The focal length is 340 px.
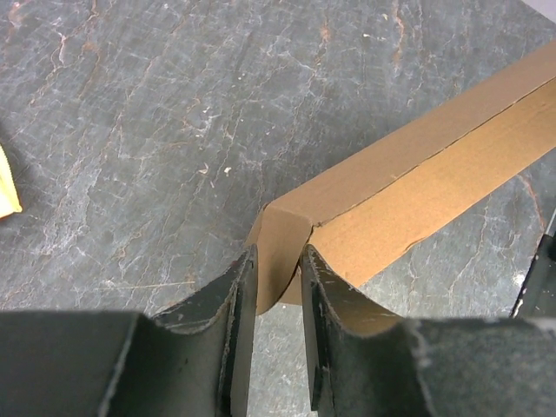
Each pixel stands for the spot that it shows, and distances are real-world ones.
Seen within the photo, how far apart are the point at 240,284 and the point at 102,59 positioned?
0.392 meters

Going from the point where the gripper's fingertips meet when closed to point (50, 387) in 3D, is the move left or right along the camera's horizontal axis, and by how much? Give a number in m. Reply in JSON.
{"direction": "left", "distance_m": 0.018}

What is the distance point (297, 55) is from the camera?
42.5cm

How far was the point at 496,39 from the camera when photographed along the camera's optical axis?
1.602 feet

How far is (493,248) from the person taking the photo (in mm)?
397

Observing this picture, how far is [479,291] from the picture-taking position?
0.380 m

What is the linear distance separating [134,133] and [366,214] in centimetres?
29.2

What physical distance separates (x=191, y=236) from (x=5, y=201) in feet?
0.529

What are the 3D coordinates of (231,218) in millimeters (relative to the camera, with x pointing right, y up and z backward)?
(-54, -10, -357)

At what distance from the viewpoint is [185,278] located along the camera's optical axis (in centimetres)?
33.4

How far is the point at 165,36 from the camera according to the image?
0.402m

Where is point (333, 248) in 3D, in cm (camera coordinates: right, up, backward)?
(2.5, -2.0, -17.0)

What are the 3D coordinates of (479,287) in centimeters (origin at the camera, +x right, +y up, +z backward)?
(22.1, -8.8, -38.1)

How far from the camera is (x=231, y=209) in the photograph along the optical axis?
36.0 cm

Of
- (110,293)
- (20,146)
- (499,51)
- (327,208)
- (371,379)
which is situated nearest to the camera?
(371,379)

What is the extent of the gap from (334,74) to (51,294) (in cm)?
39.1

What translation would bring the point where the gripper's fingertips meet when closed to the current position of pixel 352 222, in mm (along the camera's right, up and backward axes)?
(37, 13, -22)

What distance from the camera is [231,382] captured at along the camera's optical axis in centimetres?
7.6

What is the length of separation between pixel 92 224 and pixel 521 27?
2.090 ft

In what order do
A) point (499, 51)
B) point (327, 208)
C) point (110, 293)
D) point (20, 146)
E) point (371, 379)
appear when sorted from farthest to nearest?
point (499, 51)
point (20, 146)
point (110, 293)
point (327, 208)
point (371, 379)

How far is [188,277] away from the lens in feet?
1.099

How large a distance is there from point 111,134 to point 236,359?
346 mm

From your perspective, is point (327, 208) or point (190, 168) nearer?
point (327, 208)

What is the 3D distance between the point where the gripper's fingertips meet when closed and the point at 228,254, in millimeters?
207

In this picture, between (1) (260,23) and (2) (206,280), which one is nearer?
(2) (206,280)

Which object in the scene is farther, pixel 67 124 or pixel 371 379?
pixel 67 124

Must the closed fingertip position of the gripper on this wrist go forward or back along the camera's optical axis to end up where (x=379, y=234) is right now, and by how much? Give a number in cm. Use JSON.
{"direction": "forward", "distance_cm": 2.8}
